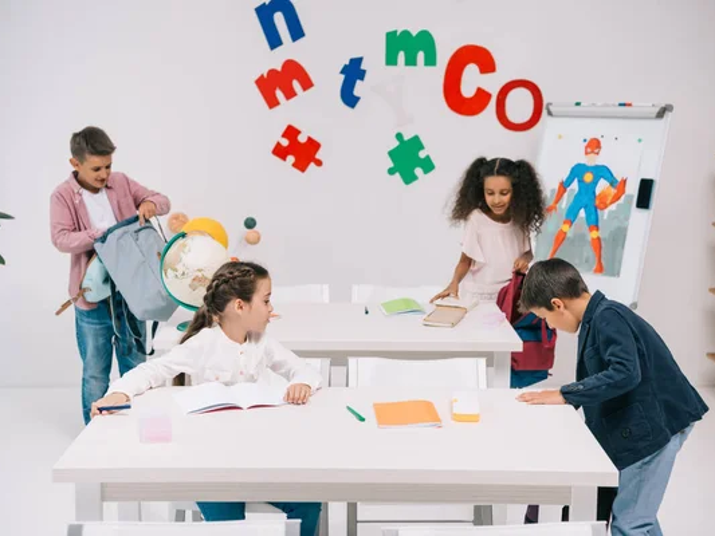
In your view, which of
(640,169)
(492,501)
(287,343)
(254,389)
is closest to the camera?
(492,501)

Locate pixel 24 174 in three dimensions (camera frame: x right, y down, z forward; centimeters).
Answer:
(-175, -49, 490)

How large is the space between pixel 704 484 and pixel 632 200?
137cm

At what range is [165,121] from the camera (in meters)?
4.86

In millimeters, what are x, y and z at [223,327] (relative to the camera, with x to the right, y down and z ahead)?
(-394, 176, 2740)

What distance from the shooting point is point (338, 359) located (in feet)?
11.2

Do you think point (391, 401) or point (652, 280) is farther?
point (652, 280)

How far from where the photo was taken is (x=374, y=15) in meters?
4.76

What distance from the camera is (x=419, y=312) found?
12.2 feet

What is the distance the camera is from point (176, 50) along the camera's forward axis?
480 cm

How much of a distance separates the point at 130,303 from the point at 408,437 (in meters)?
1.83

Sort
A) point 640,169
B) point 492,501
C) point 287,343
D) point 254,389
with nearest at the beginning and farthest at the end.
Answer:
point 492,501
point 254,389
point 287,343
point 640,169

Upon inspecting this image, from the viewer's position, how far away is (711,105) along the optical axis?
15.8ft

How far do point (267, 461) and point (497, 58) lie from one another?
318cm

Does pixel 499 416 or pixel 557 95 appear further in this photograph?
pixel 557 95

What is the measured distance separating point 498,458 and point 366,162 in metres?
2.91

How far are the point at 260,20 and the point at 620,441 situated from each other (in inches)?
122

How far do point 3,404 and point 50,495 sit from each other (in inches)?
50.3

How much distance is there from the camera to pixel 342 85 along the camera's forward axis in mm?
4830

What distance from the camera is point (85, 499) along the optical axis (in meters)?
2.18

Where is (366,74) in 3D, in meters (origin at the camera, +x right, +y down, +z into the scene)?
(0.05, -1.01, 4.82)

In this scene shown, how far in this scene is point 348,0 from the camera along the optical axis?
4.74 meters

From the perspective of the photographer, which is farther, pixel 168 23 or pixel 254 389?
pixel 168 23
